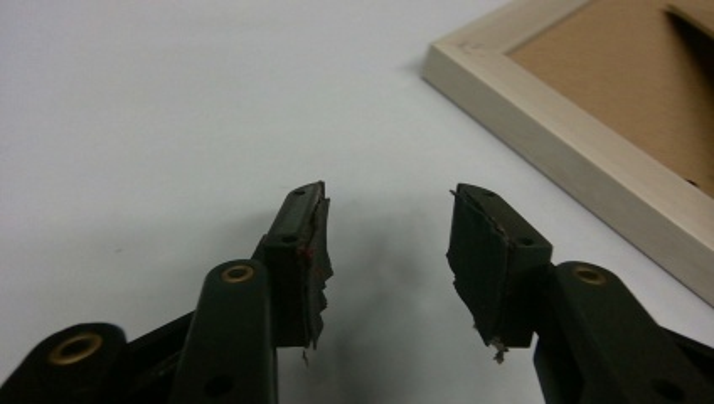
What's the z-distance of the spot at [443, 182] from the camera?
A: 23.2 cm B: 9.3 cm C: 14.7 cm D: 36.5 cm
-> C
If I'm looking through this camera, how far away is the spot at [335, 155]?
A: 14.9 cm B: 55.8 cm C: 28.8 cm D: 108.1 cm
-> A
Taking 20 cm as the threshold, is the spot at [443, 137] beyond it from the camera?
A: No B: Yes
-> A
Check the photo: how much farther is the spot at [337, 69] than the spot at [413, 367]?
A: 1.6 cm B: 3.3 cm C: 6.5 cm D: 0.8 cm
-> C
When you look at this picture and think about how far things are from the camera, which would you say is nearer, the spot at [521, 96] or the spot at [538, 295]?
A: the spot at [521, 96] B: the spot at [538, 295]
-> B
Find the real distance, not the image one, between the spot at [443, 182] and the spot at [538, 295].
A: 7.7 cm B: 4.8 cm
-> A
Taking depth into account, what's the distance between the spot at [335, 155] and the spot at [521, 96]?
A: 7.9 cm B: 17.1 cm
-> A
